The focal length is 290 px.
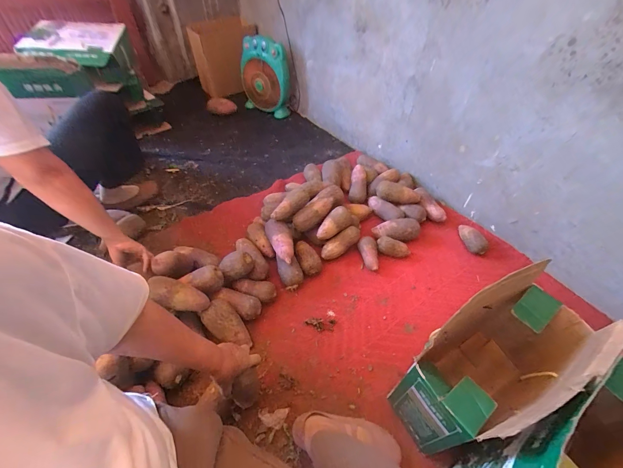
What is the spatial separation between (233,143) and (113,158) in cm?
47.7

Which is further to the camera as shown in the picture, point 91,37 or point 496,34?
point 91,37

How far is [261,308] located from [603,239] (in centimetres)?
95.5

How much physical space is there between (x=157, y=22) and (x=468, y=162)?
4.373 feet

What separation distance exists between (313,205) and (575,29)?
75.3 centimetres

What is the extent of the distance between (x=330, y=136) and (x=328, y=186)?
1.638ft

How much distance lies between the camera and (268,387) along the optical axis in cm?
73.2

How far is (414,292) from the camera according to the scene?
3.022ft

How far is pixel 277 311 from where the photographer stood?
0.868 m

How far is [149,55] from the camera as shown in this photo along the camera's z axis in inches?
52.48

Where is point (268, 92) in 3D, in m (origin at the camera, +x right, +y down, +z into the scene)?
(-0.224, -0.741, 1.536)

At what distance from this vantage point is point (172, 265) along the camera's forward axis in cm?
80.1

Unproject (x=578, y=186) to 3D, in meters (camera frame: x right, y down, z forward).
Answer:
(0.721, -0.128, 0.790)

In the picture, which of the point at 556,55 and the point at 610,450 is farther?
the point at 556,55

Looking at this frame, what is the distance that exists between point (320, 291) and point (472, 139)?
69.5 cm

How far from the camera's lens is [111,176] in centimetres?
105.6

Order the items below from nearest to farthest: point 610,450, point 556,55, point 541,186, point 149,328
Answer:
point 149,328
point 610,450
point 556,55
point 541,186

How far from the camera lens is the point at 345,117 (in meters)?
1.341

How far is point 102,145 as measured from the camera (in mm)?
957

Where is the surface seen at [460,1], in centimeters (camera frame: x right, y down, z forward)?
(40.4, -62.9, 79.4)

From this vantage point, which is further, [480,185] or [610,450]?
[480,185]

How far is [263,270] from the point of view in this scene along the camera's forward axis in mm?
886

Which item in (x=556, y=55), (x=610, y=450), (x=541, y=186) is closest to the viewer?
(x=610, y=450)
